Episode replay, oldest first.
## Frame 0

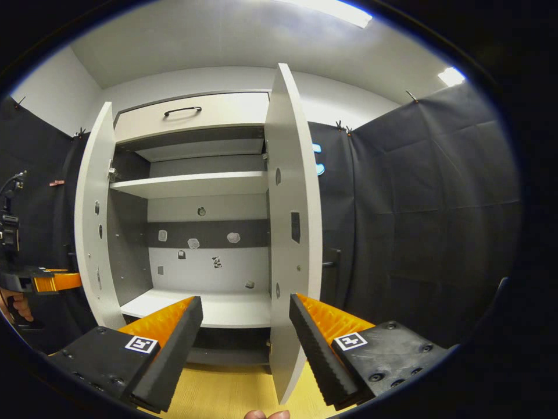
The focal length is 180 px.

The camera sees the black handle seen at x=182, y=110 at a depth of 13in.
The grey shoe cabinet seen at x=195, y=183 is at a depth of 17in.
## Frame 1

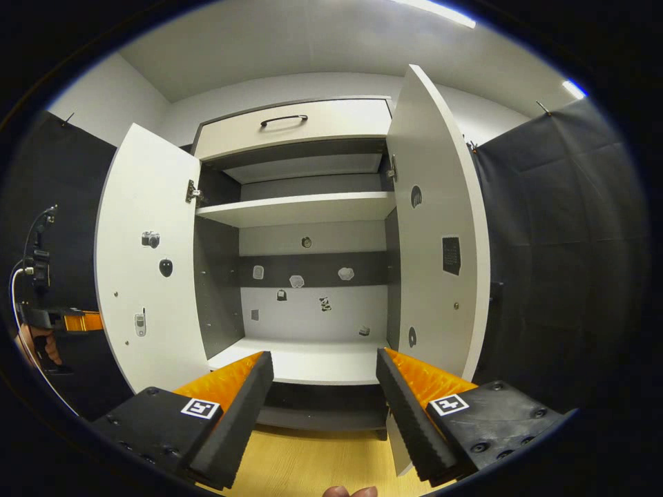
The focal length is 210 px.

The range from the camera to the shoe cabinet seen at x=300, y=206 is 17in.
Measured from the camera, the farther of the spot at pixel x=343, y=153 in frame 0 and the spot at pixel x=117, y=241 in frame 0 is the spot at pixel x=343, y=153 in frame 0.
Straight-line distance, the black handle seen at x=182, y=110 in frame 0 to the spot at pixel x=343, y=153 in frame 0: 31in.
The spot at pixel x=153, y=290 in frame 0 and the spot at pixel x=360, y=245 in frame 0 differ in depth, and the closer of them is the spot at pixel x=153, y=290 in frame 0.
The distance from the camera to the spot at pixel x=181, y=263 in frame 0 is 22in.
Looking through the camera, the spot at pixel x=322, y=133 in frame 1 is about 14in away.
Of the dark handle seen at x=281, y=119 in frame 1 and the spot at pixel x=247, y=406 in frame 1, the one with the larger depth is the dark handle seen at x=281, y=119 in frame 1.
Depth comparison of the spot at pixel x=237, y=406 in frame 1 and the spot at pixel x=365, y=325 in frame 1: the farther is the spot at pixel x=365, y=325 in frame 1.
